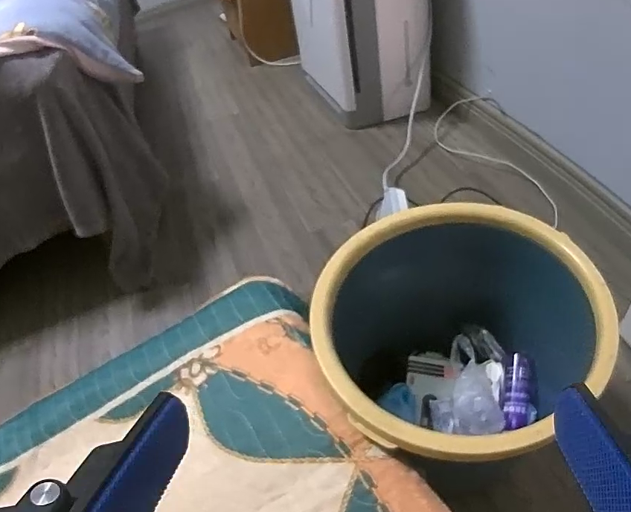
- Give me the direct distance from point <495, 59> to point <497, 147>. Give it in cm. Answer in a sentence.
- It comes to 20.4 cm.
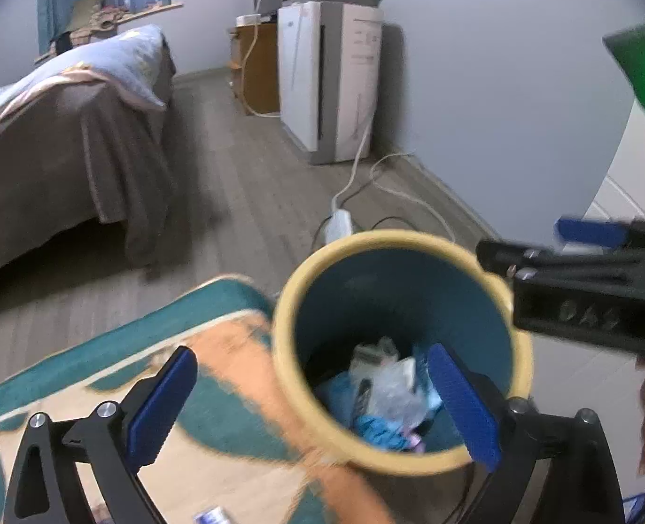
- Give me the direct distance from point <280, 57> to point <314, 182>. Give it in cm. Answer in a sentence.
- It comes to 55.6 cm.
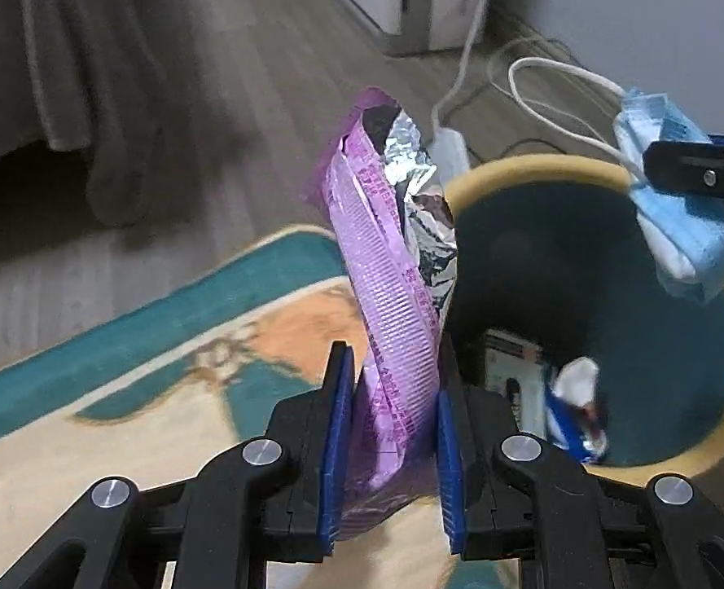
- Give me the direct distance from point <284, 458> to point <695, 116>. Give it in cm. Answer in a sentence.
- It comes to 79.9 cm.
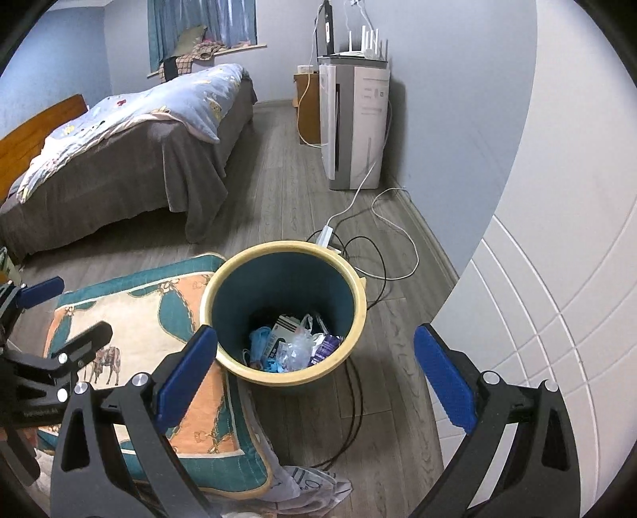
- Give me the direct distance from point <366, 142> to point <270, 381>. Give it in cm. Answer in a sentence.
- It comes to 95.0 cm.
